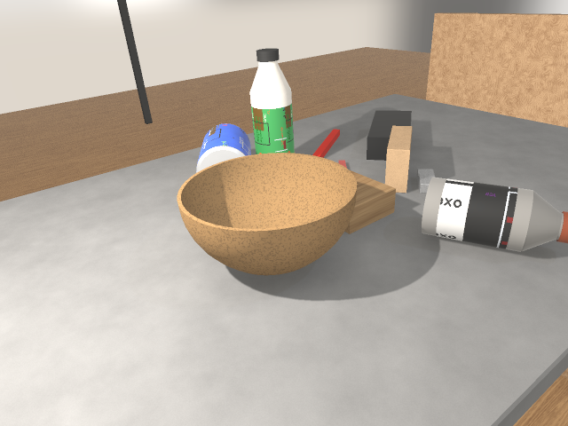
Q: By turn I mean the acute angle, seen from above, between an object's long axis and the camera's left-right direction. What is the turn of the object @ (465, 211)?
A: 27°.
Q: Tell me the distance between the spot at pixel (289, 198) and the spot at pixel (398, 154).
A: 0.156 metres.
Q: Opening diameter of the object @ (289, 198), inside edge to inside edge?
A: 0.167 metres.
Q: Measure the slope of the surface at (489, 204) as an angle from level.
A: 43°.
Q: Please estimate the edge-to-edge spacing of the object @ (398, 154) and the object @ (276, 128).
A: 0.137 metres.
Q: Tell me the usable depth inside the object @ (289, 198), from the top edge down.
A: 0.076 metres.
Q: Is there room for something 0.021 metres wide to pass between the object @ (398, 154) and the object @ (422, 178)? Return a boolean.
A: False
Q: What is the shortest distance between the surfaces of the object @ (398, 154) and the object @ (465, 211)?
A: 0.067 metres.
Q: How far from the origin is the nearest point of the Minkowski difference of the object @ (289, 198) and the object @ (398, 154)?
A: 0.114 metres.
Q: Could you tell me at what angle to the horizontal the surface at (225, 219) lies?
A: 49°.
